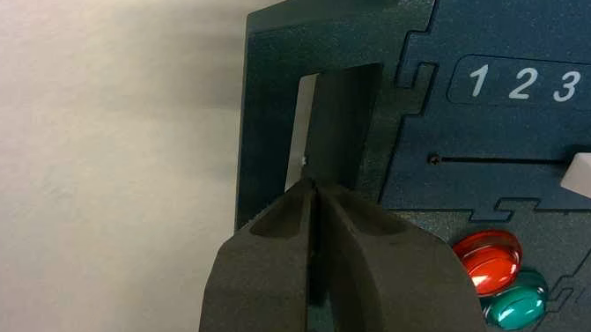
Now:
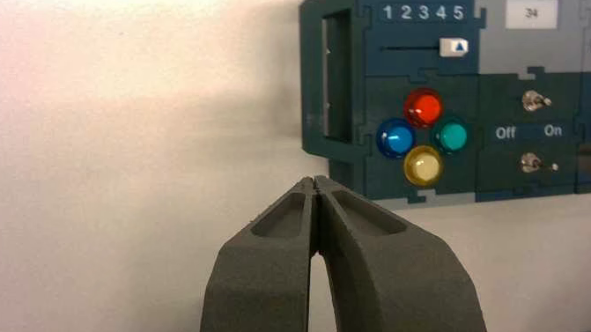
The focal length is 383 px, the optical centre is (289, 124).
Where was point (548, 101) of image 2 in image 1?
out of view
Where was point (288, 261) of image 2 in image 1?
on the gripper
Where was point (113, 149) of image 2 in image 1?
[67, 173]
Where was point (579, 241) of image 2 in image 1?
out of view
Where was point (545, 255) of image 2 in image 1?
out of view
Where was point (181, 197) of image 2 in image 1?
[183, 238]
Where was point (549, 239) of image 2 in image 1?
out of view
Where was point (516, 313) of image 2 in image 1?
out of view
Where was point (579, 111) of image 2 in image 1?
out of view
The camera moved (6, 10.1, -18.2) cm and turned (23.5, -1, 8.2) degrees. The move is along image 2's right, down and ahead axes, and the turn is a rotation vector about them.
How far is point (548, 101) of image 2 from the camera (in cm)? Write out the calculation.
In image 1: out of view, so can't triangulate
Depth by eye ≈ 32.7 cm
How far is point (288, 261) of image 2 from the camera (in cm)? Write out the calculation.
In image 1: it moves with the camera, so can't triangulate
Depth by eye ≈ 7.8 cm
